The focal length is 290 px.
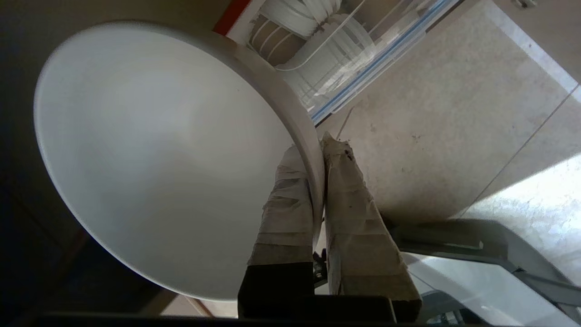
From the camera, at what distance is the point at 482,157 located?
0.579m

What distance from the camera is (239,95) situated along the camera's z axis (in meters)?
0.128

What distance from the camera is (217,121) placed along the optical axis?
140mm

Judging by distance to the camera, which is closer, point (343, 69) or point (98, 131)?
point (98, 131)

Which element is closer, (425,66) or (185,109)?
(185,109)

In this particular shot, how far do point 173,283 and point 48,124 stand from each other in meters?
0.086

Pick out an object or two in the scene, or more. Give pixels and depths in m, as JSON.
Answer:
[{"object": "dish", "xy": [163, 154], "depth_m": 0.147}]

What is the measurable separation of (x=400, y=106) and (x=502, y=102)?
17.7cm

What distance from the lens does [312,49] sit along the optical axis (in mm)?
344

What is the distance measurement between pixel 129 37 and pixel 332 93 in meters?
0.283

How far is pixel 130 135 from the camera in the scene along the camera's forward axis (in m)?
0.137

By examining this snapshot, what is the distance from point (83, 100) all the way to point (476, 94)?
61.1 cm

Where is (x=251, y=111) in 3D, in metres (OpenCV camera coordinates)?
(-0.018, -0.025, 0.133)

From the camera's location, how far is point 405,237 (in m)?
0.477

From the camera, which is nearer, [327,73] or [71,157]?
[71,157]

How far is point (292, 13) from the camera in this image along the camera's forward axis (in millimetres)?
320

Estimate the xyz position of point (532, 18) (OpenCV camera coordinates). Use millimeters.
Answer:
(387, -237, 464)

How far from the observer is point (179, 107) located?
5.32 inches
